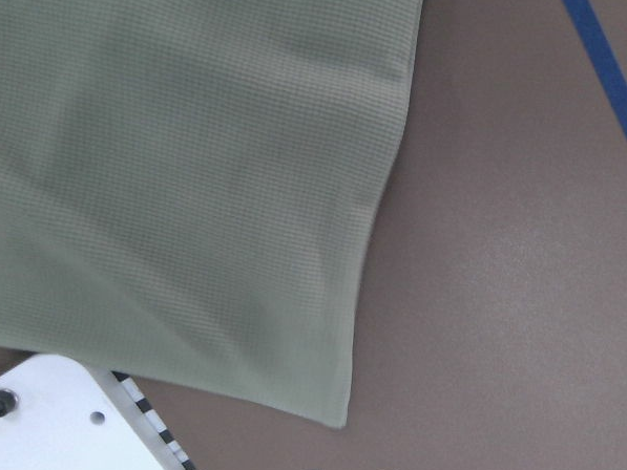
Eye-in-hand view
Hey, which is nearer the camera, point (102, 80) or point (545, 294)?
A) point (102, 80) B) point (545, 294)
A
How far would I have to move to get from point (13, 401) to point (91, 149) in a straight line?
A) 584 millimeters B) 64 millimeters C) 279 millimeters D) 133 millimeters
D
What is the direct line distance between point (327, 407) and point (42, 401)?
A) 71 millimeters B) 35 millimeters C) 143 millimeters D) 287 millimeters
C
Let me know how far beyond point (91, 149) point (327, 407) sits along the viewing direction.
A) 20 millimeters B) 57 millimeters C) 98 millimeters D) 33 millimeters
D
